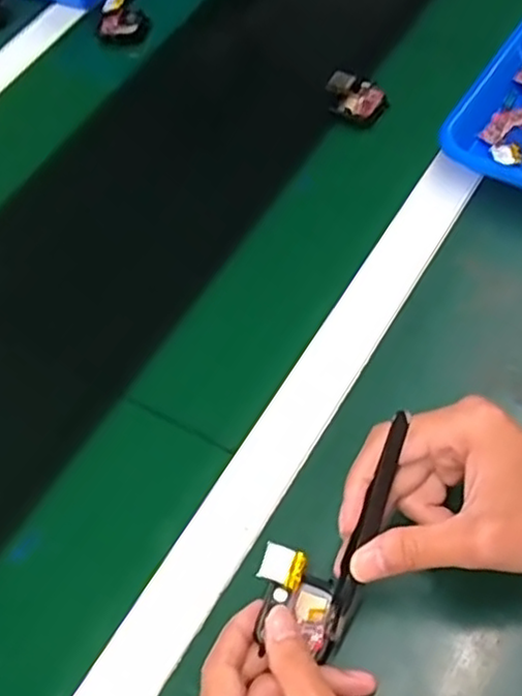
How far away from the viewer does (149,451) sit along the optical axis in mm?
455

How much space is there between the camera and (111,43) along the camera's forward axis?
72.0cm

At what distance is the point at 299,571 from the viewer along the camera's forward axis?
0.356 meters

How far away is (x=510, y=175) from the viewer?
1.663 feet

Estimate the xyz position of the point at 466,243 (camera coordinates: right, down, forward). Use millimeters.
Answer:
(147, -72, 500)

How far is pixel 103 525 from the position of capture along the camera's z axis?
44.2cm

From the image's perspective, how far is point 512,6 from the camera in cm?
73.9

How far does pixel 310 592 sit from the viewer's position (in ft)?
1.192

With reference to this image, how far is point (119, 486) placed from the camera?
448 mm

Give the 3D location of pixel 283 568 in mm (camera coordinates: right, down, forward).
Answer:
(12, 114, 356)

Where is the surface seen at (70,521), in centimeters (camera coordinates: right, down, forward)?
(-11.6, 10.9, 44.2)

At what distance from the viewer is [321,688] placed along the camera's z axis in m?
0.308
